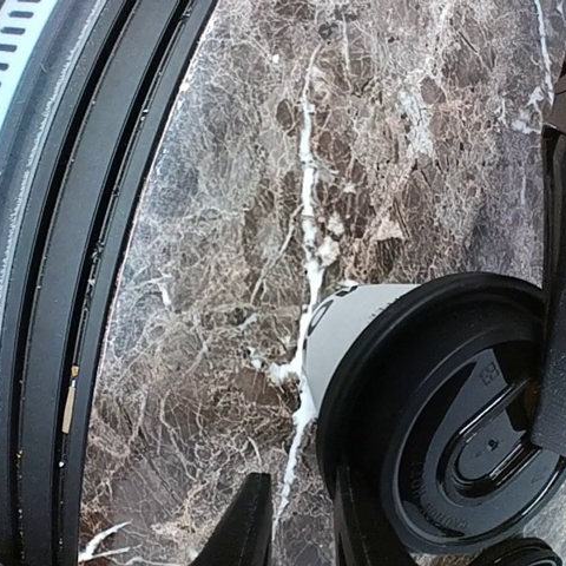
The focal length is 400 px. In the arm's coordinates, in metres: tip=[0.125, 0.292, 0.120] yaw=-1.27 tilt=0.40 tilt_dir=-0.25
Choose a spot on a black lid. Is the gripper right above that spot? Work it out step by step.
Black lid: pixel (443, 402)
Spot straight below the gripper: (257, 364)
Error right in the picture: about 0.031 m
Error up in the picture: about 0.025 m, after correcting for the viewing angle (in raw pixels, the point is below the landing spot)
Picture right, in the arm's axes = (cos(yaw), sin(yaw)) = (cos(-1.27), sin(-1.27)) = (0.296, -0.955)
Picture up, in the arm's axes = (-sin(yaw), cos(yaw)) = (0.955, 0.296)
Move = error right * picture right + error up * picture up = 0.031 * (0.296, -0.955) + 0.025 * (0.955, 0.296) = (0.033, -0.022) m
Goal = tip + move = (0.125, 0.292) + (0.033, -0.022) = (0.158, 0.270) m
Length of the move = sqrt(0.033^2 + (-0.022)^2) = 0.040 m
Lined up (within 0.02 m)? 0.040 >= 0.02, so no
